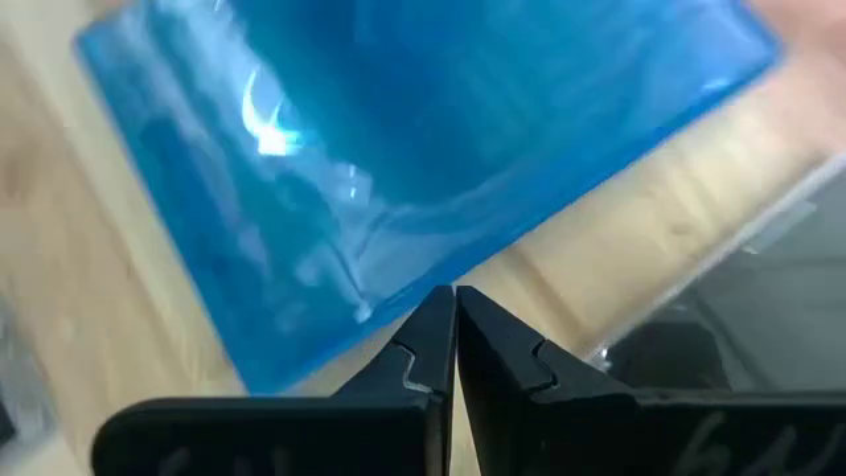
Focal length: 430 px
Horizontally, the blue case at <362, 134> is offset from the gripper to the left.
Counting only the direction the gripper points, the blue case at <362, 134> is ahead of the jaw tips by 3.7 centimetres.
